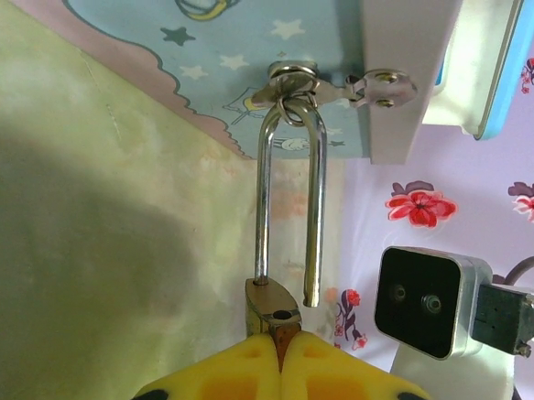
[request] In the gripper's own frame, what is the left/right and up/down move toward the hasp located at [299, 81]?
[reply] Shift 0.4 centimetres to the right and 6.1 centimetres up.
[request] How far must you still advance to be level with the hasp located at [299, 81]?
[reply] 1.1 centimetres along the approach axis.
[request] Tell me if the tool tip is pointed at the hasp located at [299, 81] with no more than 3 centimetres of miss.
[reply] No.
